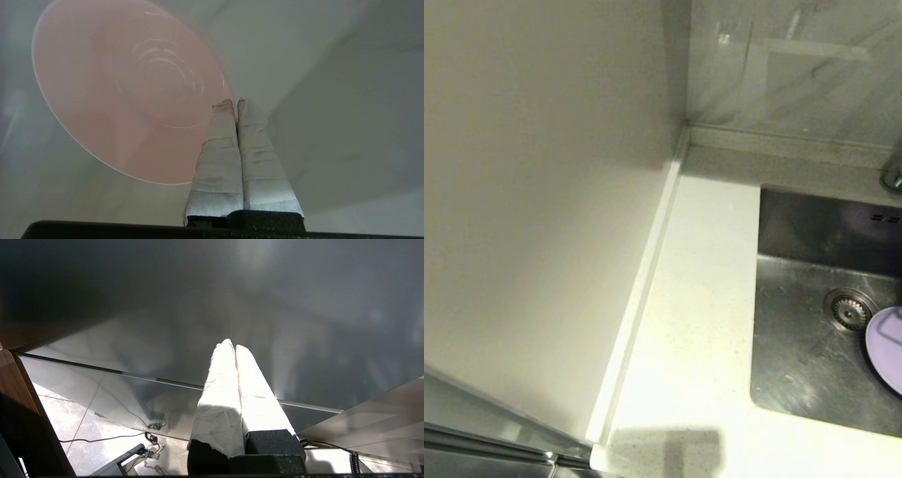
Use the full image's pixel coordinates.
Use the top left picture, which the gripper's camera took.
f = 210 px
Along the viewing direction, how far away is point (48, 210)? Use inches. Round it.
14

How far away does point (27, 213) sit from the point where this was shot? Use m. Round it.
0.35

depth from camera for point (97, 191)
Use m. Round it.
0.40

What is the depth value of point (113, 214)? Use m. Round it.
0.44

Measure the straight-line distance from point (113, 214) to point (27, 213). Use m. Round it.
0.14

